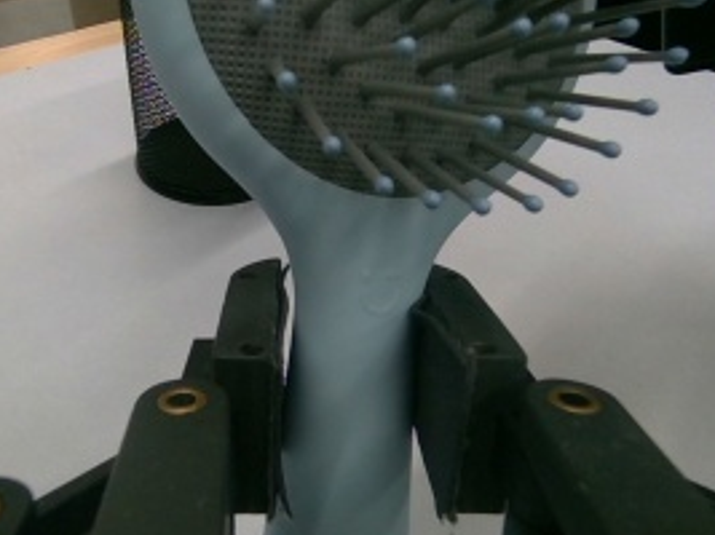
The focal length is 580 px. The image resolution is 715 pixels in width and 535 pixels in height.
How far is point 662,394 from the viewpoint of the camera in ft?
0.741

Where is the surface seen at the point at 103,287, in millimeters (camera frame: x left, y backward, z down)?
(103, -224, 8)

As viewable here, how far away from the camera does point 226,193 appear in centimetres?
27.3

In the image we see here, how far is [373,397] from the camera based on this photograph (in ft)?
0.284

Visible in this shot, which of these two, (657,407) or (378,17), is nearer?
(378,17)

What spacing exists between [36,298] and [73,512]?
0.590 feet

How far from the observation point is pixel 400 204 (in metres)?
0.081

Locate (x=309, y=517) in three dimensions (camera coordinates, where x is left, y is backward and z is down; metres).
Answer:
(0.007, -0.085, 0.037)

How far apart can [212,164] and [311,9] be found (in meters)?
0.213

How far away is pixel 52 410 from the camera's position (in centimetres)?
18.0

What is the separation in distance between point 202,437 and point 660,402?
205 millimetres

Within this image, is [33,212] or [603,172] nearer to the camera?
[33,212]

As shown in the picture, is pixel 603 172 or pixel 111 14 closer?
pixel 603 172

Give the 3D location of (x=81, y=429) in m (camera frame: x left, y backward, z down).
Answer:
(0.089, -0.177, 0.053)

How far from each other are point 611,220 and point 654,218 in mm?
24

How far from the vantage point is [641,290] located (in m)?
0.270

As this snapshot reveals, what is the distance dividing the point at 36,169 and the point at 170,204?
0.250ft

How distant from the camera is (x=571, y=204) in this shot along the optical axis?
0.316m

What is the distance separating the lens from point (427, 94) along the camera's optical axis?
68 mm

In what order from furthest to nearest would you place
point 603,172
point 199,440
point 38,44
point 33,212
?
point 38,44, point 603,172, point 33,212, point 199,440

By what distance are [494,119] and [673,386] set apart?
19.8cm

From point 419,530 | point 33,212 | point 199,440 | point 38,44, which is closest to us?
point 199,440

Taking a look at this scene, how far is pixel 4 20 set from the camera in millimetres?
1831
